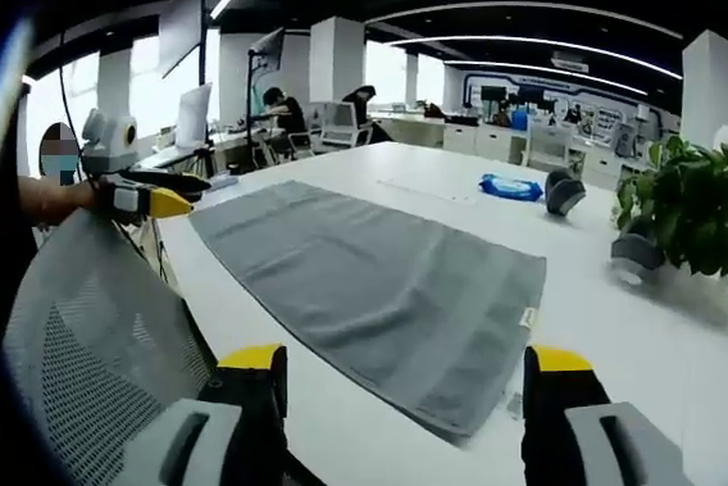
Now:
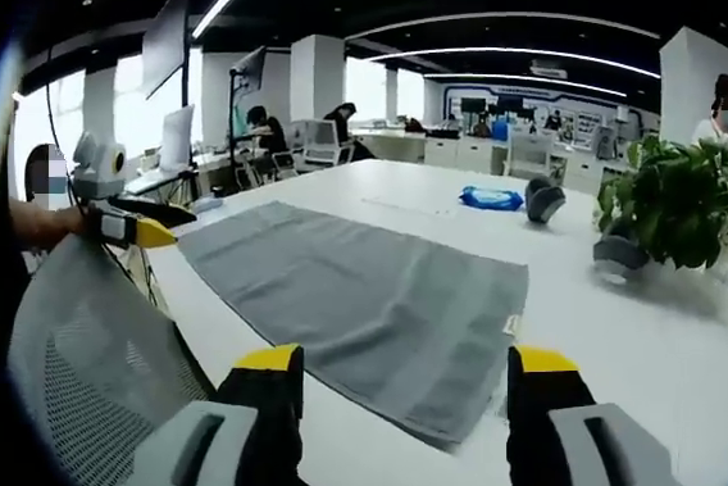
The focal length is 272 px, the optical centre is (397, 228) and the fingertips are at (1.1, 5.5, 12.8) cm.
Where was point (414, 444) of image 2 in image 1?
[423, 435]
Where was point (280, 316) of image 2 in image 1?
[290, 295]
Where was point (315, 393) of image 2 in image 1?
[325, 376]
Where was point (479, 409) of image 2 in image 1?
[492, 403]
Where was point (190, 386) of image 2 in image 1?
[194, 363]
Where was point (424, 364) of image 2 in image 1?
[437, 352]
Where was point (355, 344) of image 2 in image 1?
[370, 327]
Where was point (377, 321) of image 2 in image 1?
[393, 305]
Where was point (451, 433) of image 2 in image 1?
[462, 426]
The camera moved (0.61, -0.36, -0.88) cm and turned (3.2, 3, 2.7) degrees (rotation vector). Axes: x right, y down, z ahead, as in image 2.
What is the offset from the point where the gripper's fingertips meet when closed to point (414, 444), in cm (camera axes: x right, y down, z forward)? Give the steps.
Same point in image 1: (423, 435)
Lens distortion: too large to triangulate
Estimated depth ≈ 17.2 cm
Right of the camera ≈ 1.4 cm
Down from the camera ≈ 17.9 cm
Offset = (right, down, depth) - fingertips = (1.4, 17.9, 17.2) - (1.1, 5.5, 12.8) = (0.3, 12.4, 4.4) cm
If I closed now, would that point be between the fingertips? no
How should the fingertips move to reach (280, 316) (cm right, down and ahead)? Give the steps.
Same point in image 1: (290, 295)
Lens distortion: too large to triangulate
Estimated depth ≈ 31.6 cm
Right of the camera ≈ -15.3 cm
Down from the camera ≈ 11.4 cm
Offset = (right, down, depth) - fingertips = (-15.3, 11.4, 31.6) - (1.1, 5.5, 12.8) = (-16.4, 5.9, 18.8) cm
If I closed now, would that point be between the fingertips? no
